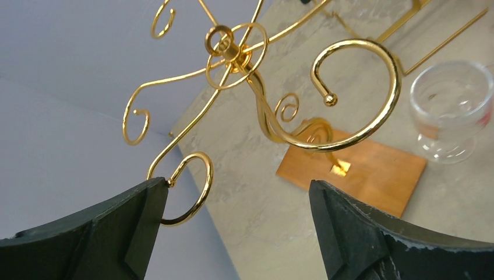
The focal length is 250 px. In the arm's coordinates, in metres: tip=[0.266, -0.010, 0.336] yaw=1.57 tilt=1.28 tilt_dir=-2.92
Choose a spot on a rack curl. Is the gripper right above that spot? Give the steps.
Rack curl: at (235, 53)
Where the gripper would land: (362, 217)
Gap right in the picture ≈ -0.004 m
Gap up in the picture ≈ 0.095 m
Picture right, in the arm's axes = (cos(yaw), sin(yaw)) = (cos(1.57), sin(1.57)) = (0.001, 1.000)
Picture up, in the arm's axes = (-sin(yaw), cos(yaw)) = (-1.000, 0.001)
Move = gap right · picture right + gap up · picture up = -0.004 · (0.001, 1.000) + 0.095 · (-1.000, 0.001) = (-0.095, -0.004) m
Target = tip + move = (0.266, -0.010) + (-0.095, -0.004) = (0.171, -0.014) m
Length of the move = √((-0.095)² + (-0.004)²) = 0.095 m
Lined up (within 0.02 m)? 0.095 ≥ 0.02, so no
